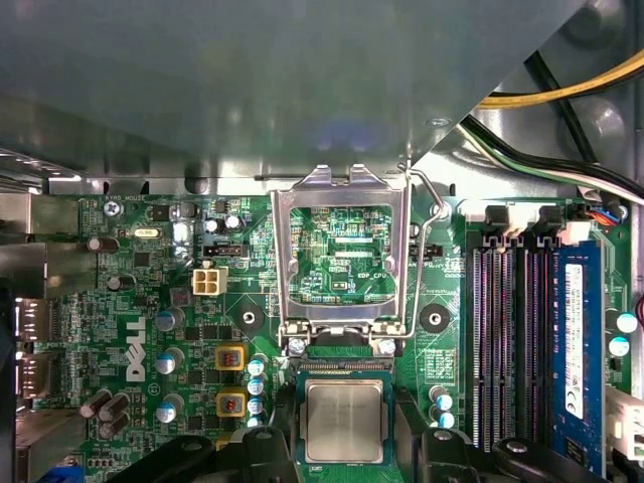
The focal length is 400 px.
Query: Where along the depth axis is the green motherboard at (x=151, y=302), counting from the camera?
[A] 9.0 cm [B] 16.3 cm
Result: B
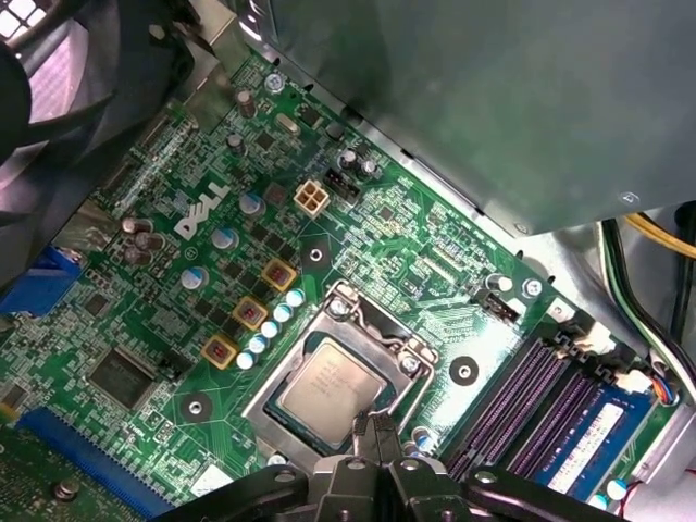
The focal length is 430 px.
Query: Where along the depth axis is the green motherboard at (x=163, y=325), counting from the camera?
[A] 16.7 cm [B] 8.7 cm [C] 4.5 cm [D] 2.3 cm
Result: A
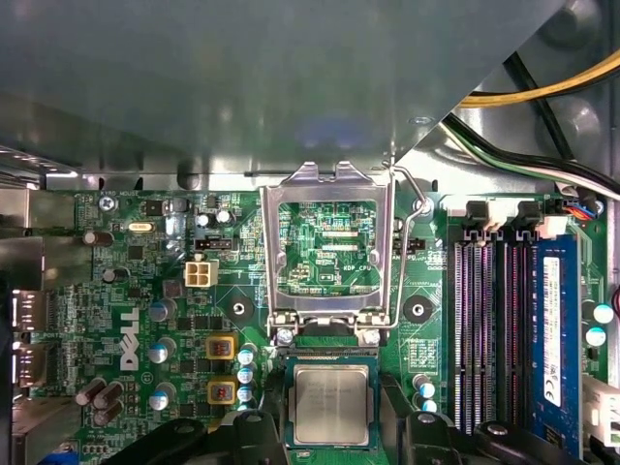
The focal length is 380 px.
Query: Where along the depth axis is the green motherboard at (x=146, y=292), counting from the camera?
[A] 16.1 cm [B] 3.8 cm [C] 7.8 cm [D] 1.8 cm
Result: A
